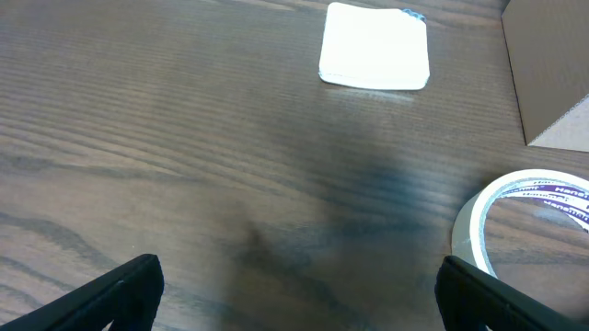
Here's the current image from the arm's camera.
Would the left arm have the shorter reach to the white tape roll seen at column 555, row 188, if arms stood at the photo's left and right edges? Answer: No
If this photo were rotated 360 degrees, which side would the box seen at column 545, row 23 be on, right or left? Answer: Right
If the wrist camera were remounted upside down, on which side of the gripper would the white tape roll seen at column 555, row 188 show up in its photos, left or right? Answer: Left
